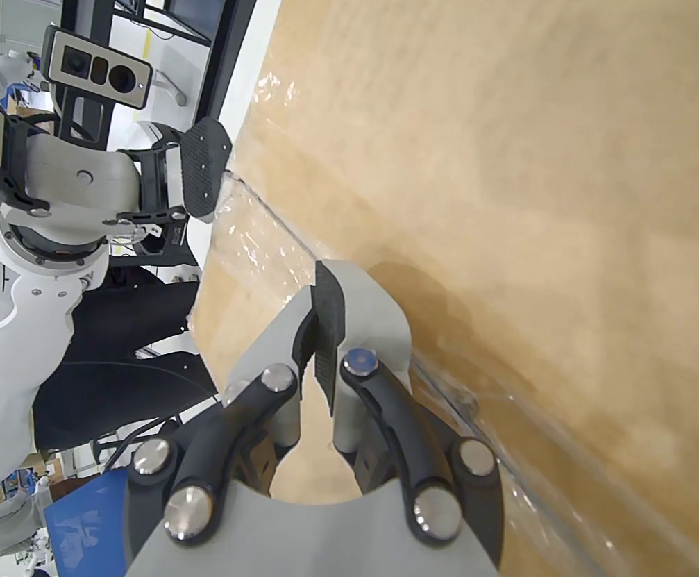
Operator: Depth reading at the surface at (175, 366)?
[A] 145.7 centimetres
[B] 253.0 centimetres
[C] 83.8 centimetres
[D] 48.3 centimetres
Robot: [C]
Operator: Give me the depth of the surface at (465, 460).
[A] 7.0 centimetres
[B] 13.5 centimetres
[C] 26.1 centimetres
[D] 50.4 centimetres
Robot: [A]
Operator: I'd like the distance from the camera to the surface at (142, 157).
[A] 4.8 centimetres
[B] 38.6 centimetres
[C] 9.7 centimetres
[D] 19.3 centimetres
Robot: [D]
Operator: Which is nearer to the camera, would you say: the surface at (257, 451) or the surface at (148, 289)?
[A] the surface at (257, 451)
[B] the surface at (148, 289)
Robot: [A]
Operator: Please tell me whether the surface at (146, 288) or the surface at (60, 67) is farther from the camera.
[A] the surface at (60, 67)
[B] the surface at (146, 288)
Robot: [B]
